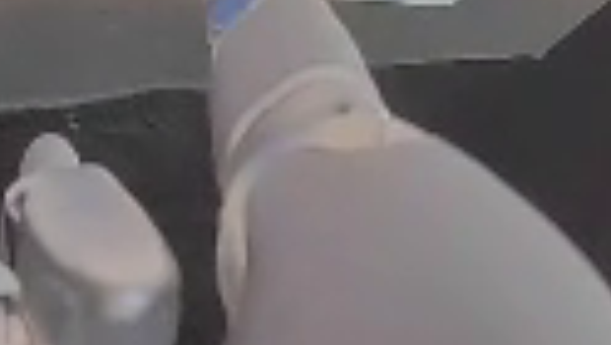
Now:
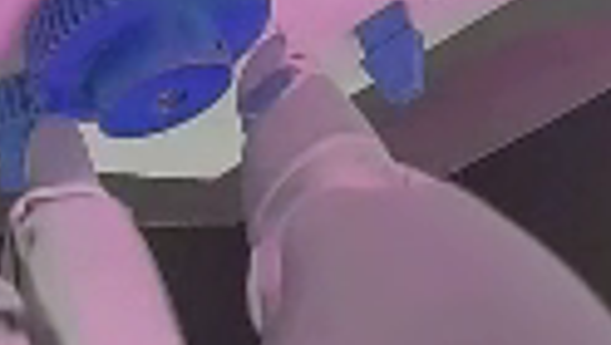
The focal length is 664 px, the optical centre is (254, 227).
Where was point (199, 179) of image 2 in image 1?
[443, 5]
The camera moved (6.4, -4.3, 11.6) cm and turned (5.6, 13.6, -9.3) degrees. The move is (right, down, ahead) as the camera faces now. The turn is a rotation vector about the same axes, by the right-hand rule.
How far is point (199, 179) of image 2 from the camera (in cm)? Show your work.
In image 1: (443, 5)
Lens distortion: too large to triangulate
Depth by eye: about 33.7 cm
